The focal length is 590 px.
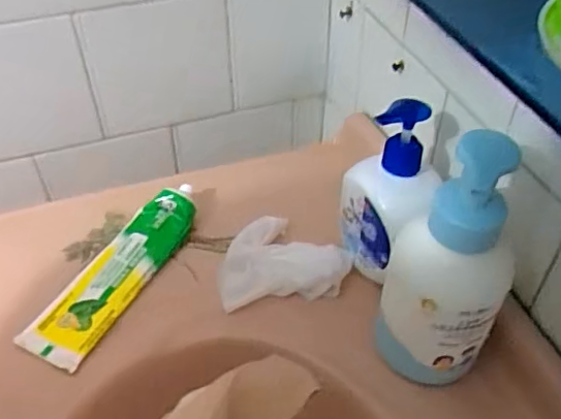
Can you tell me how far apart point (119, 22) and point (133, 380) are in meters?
0.352

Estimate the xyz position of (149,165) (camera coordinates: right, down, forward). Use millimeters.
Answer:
(-152, -51, 687)

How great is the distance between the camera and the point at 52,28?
56.0 centimetres

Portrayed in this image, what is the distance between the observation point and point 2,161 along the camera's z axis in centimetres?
63.6

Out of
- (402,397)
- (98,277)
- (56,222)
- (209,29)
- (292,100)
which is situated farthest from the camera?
(292,100)

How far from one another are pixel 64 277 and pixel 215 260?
0.423 ft

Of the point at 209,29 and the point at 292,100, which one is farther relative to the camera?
the point at 292,100

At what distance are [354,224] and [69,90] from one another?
331mm

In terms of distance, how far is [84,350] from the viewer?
45.5cm

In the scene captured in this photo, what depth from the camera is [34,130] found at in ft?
2.069

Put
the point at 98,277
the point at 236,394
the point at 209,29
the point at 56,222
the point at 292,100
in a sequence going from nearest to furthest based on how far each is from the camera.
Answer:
the point at 236,394
the point at 98,277
the point at 56,222
the point at 209,29
the point at 292,100

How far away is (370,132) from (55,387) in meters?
0.371

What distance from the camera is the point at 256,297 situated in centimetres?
49.7

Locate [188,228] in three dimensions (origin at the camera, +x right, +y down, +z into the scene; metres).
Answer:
(-0.084, 0.017, 0.543)

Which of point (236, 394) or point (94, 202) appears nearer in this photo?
point (236, 394)

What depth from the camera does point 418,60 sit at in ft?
1.667

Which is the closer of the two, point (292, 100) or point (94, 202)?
point (94, 202)

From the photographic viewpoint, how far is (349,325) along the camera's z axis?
0.494 m

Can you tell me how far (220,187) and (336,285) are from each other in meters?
0.168

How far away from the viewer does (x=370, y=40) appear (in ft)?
1.917

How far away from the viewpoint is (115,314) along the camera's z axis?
0.476 m

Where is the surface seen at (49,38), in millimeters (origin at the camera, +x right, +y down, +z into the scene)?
(-221, -164, 569)

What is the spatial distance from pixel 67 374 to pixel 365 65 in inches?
15.74
